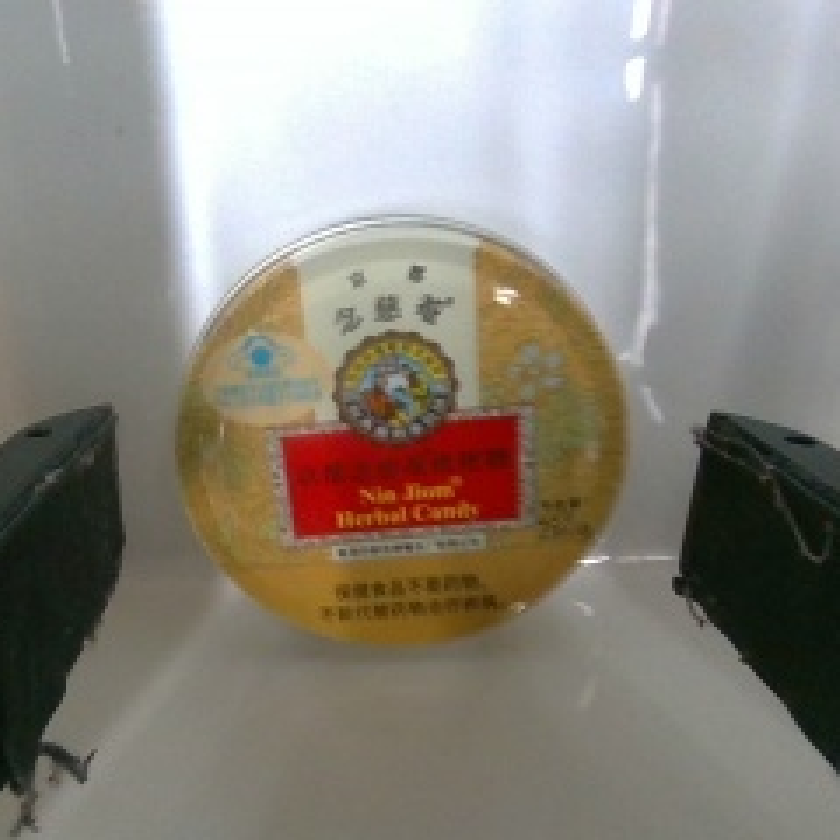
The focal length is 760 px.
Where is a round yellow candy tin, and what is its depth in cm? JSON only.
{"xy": [400, 428], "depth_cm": 11.7}
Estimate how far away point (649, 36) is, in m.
0.121
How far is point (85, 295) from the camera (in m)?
0.137
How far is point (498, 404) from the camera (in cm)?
11.6
